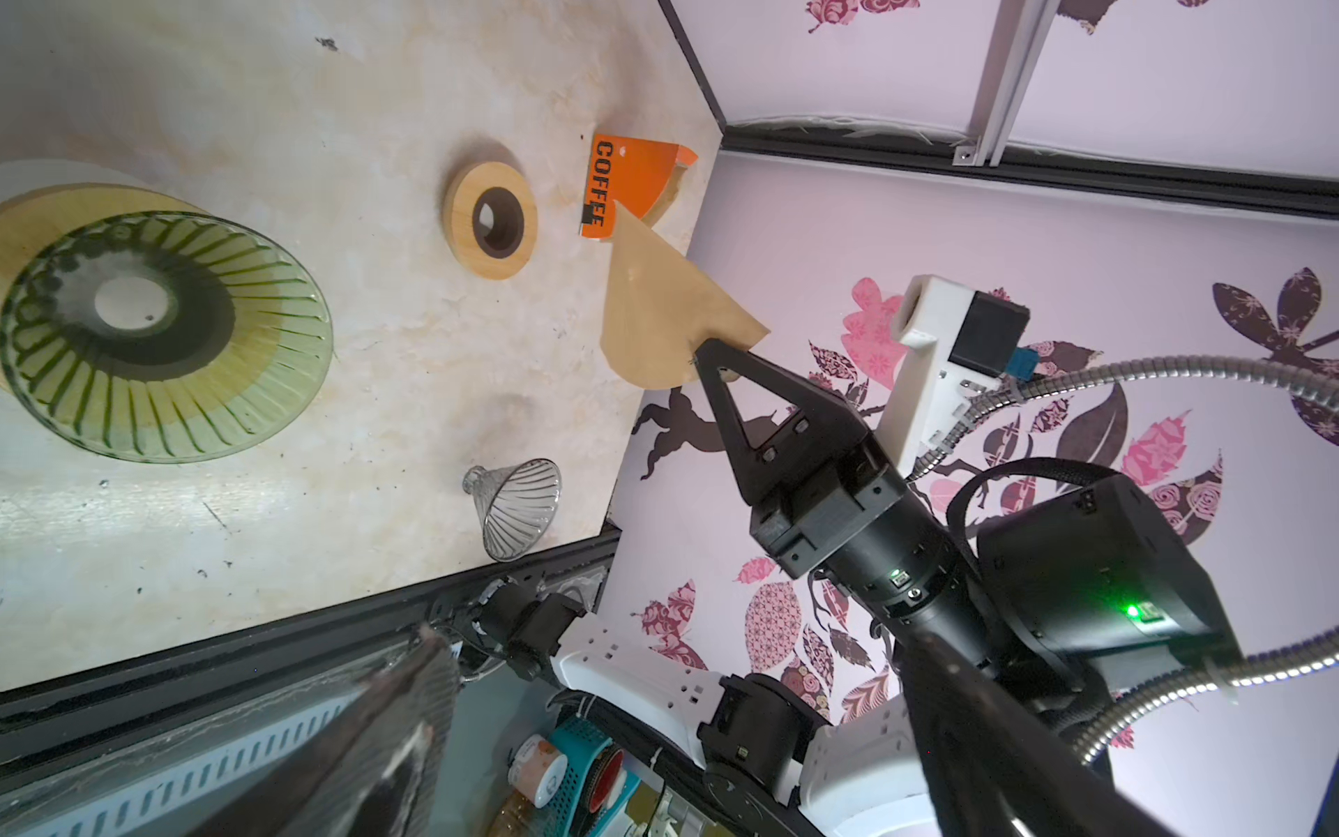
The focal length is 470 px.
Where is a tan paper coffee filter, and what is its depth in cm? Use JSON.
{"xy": [667, 306], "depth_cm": 24.3}
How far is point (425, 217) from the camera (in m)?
0.406
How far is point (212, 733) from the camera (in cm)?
36.9
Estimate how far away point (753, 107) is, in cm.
82.5
